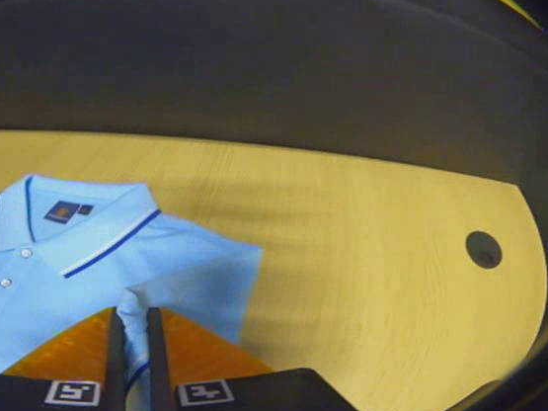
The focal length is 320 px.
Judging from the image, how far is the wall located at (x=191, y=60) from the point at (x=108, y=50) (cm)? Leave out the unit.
8.5
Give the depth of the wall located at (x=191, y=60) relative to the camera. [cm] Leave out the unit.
26.8
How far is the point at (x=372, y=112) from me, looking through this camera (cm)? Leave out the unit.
33.5
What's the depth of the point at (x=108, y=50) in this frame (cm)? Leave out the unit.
24.3
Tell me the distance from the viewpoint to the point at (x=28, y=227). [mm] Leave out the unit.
231
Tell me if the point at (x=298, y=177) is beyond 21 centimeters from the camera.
yes
